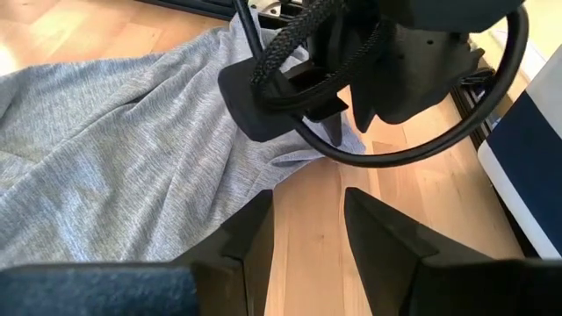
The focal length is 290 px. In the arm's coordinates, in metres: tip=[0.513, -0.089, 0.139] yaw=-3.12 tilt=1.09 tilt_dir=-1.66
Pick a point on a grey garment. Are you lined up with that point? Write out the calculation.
Grey garment: pixel (133, 166)
Where the gripper would land if it went straight down: (256, 302)
Offset right in the picture: about -0.117 m
Offset up in the picture: about 0.101 m
Picture right, in the arm's axes = (cos(yaw), sin(yaw)) = (cos(-3.12), sin(-3.12)) = (-1.000, -0.022)
Picture up, in the arm's axes = (-sin(yaw), cos(yaw)) = (0.022, -1.000)
Move = offset right * picture right + offset up * picture up = -0.117 * (-1.000, -0.022) + 0.101 * (0.022, -1.000) = (0.119, -0.098) m
Target = tip + move = (0.513, -0.089) + (0.119, -0.098) = (0.632, -0.187) m
Distance to move = sqrt(0.119^2 + (-0.098)^2) = 0.154 m
Lined up (within 0.02 m)? 0.154 >= 0.02, so no
